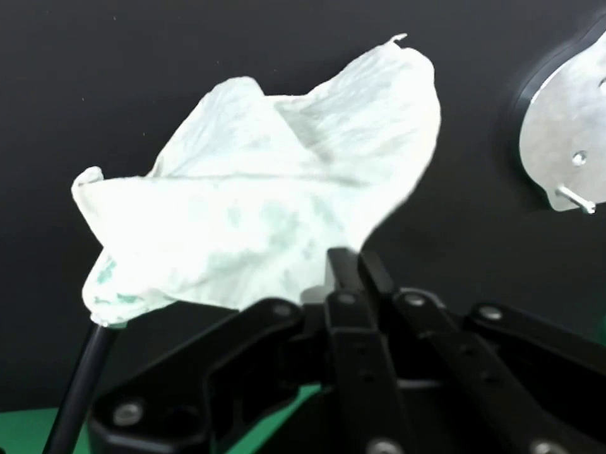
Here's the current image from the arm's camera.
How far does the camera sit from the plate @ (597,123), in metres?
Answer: Roughly 0.477m.
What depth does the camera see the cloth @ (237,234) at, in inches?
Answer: About 7.3in from the camera.
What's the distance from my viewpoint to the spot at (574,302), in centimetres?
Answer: I'd say 62.8cm.
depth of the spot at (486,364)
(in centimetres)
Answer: Looks like 9.7cm.
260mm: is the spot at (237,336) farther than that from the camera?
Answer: No
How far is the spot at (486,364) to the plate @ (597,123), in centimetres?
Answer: Around 47.4cm.
